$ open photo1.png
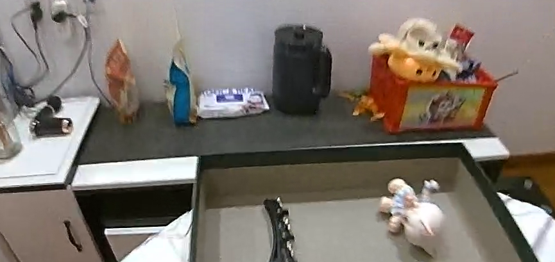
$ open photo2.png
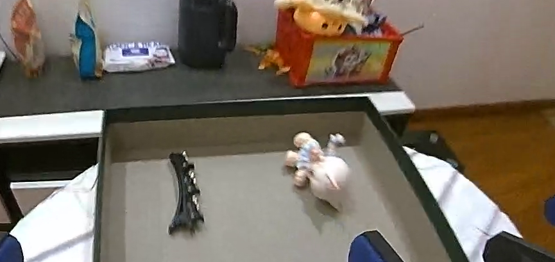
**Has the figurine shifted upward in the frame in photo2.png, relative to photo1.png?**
yes

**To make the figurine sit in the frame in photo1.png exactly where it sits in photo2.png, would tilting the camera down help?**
yes

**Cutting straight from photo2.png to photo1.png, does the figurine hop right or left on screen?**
right

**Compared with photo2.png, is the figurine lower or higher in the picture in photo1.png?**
lower

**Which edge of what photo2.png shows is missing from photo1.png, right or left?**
right

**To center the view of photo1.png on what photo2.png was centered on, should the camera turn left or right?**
right

